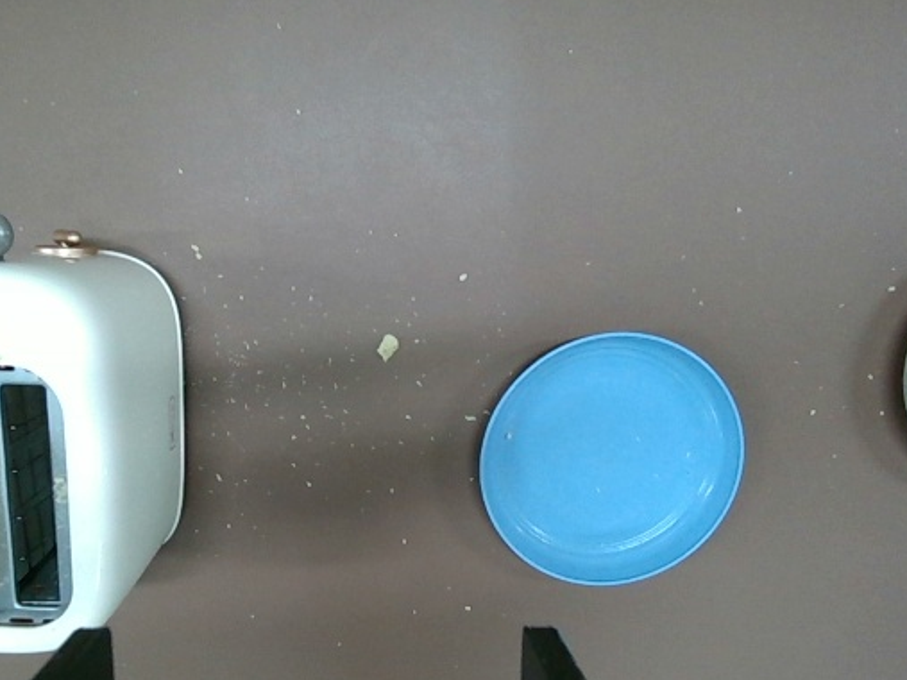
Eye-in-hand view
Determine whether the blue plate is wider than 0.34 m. No.
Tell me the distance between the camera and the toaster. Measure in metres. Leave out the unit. 0.357
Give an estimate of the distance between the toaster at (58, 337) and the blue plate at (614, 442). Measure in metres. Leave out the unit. 0.399
